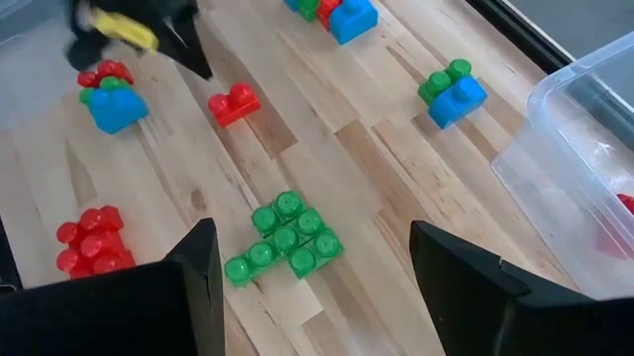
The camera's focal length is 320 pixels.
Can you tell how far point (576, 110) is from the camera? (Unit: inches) The camera is separated from point (576, 110) by 15.7 in.
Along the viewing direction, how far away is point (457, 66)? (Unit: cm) Point (457, 66) lies at roughly 39.5 cm from the camera.
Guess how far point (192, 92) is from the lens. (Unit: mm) Along the camera's viewing axis, point (192, 92) is 472 mm out.
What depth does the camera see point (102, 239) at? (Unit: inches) Point (102, 239) is at a depth of 15.5 in.
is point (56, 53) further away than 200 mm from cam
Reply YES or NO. YES
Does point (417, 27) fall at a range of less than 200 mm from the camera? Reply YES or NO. NO
